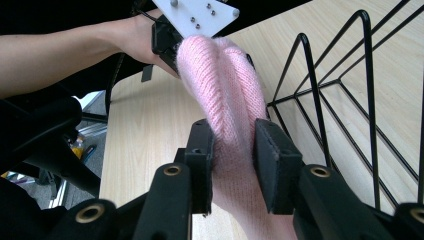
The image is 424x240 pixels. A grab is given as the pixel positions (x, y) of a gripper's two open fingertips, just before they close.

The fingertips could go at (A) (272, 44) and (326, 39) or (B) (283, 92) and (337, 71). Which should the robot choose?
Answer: B

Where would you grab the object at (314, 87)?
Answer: [[280, 99], [338, 59]]

